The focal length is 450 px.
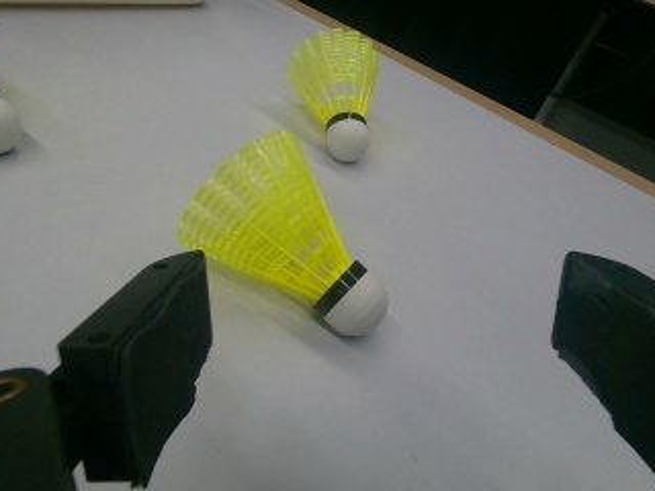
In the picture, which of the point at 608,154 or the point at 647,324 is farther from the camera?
the point at 608,154

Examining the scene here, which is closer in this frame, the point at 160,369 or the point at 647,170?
the point at 160,369

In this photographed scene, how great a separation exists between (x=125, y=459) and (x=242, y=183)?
11.0 cm

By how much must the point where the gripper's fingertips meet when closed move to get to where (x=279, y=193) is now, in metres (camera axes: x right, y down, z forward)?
(-0.030, -0.028, 0.054)

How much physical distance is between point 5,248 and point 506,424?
203 millimetres

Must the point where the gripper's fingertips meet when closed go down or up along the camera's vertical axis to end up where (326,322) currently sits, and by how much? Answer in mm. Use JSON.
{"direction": "down", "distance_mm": 23}

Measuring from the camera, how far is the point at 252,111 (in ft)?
0.98

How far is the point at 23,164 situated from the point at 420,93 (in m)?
0.32

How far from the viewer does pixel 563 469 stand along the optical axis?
0.16 metres

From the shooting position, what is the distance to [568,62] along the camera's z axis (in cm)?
143.9

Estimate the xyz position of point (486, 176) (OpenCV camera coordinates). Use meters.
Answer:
(0.113, -0.049, 0.313)

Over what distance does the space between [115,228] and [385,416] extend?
0.448 feet

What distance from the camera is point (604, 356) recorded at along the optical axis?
0.08m

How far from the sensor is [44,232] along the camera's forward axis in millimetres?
183

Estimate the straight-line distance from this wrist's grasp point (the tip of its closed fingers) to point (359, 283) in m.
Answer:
0.06

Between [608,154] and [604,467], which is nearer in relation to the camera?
[604,467]

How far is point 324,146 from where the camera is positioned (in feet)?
0.95

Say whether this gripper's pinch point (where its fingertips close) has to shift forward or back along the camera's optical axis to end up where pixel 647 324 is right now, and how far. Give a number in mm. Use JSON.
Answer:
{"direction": "back", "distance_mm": 42}

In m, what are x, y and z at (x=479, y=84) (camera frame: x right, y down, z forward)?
(0.580, -0.610, 1.665)

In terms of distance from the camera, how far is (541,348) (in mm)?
201

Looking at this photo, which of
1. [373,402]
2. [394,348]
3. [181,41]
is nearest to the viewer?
[373,402]

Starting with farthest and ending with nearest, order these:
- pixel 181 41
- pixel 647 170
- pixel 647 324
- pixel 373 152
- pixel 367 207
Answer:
pixel 647 170
pixel 181 41
pixel 373 152
pixel 367 207
pixel 647 324

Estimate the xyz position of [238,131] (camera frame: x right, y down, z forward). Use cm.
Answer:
(-5.5, -7.0, 27.7)

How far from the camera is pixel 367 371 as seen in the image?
0.559 feet

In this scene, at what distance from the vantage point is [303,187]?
0.17 m

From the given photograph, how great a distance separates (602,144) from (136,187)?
5.515ft
